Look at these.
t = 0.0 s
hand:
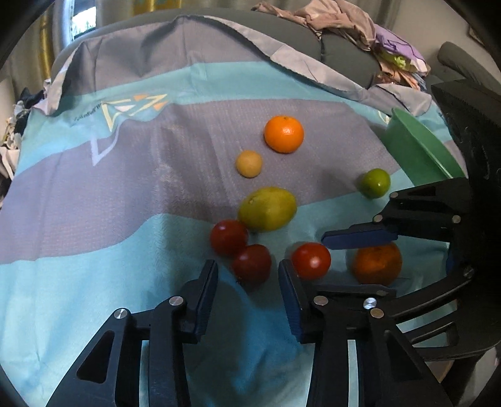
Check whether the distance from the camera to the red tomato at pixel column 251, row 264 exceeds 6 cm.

Yes.

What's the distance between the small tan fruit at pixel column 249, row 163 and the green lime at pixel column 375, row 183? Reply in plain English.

Looks like 13.9 cm.

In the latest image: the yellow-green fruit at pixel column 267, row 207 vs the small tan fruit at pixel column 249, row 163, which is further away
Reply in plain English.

I think the small tan fruit.

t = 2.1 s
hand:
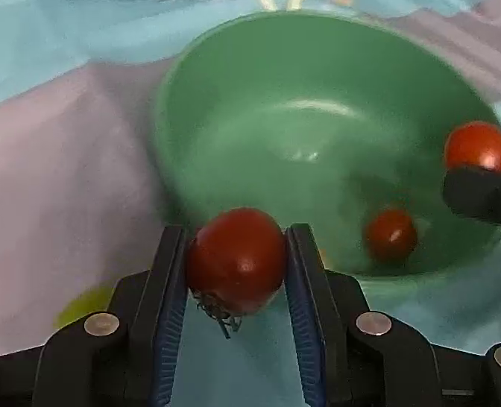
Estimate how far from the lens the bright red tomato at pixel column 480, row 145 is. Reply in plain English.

Somewhere near 15.3 cm.

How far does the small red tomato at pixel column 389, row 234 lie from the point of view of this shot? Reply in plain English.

26.1 cm, roughly.

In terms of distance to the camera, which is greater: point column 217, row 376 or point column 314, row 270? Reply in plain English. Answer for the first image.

Point column 314, row 270 is the more distant one.

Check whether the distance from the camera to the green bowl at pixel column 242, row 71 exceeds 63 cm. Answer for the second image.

No.

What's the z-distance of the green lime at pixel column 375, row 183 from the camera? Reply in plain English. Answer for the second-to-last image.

It's 17.9 cm away.

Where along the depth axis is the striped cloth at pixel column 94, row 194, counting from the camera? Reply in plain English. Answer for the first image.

Maybe 14.7 cm.

